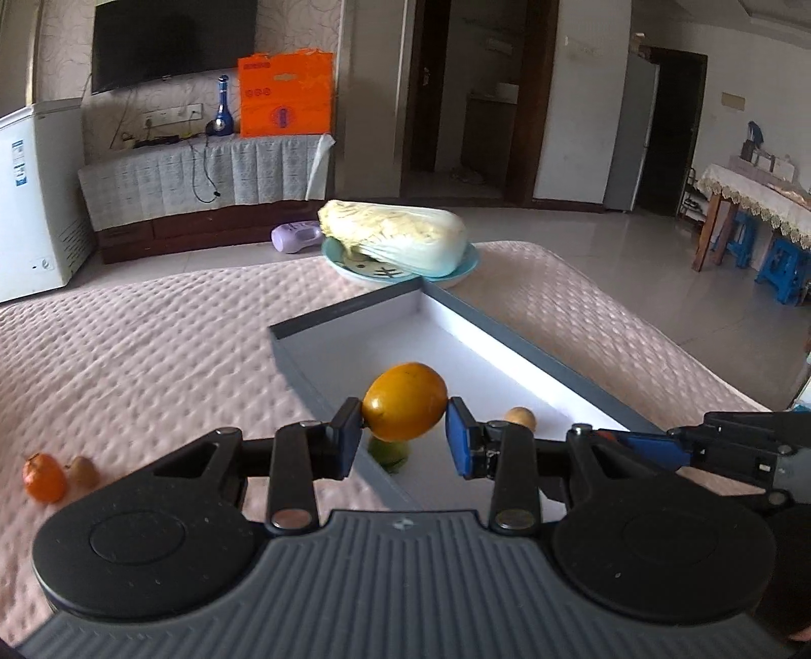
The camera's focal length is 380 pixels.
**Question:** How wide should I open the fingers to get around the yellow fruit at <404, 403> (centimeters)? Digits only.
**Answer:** 3.6

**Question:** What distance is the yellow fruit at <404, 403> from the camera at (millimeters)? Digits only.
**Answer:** 144

